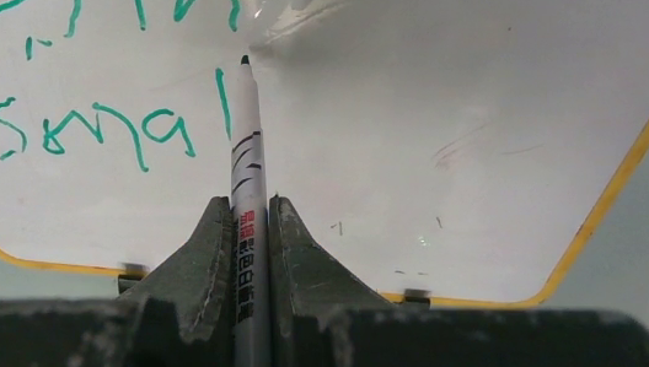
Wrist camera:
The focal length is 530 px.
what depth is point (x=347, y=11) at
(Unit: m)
0.180 meters
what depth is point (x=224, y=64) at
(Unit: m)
0.193 meters
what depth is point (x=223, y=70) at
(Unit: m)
0.195 meters
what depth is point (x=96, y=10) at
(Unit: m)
0.176 meters
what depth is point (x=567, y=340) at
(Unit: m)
0.036 meters
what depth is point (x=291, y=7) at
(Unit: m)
0.178 meters
